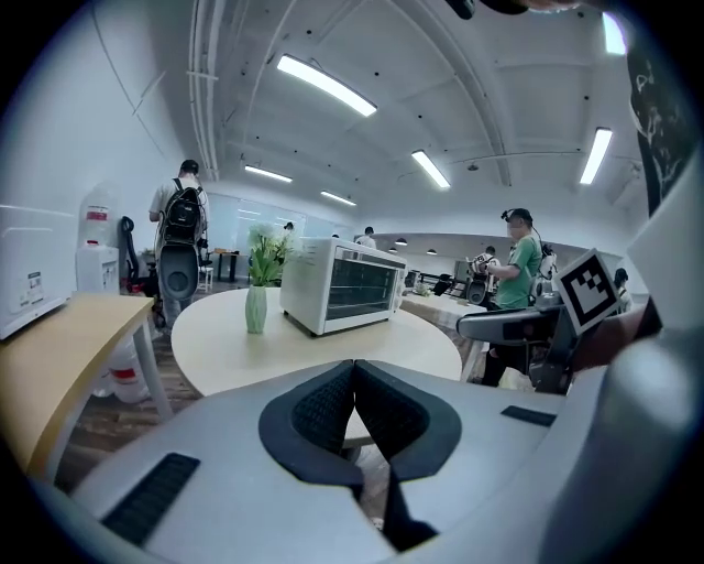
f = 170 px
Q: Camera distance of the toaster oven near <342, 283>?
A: approx. 46.6 centimetres
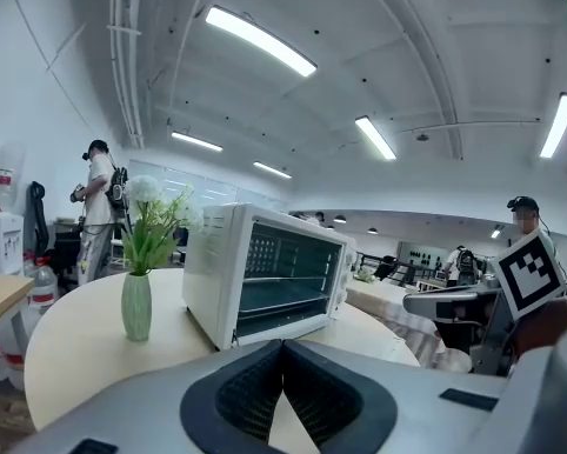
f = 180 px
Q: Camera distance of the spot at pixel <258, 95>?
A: approx. 351.8 centimetres
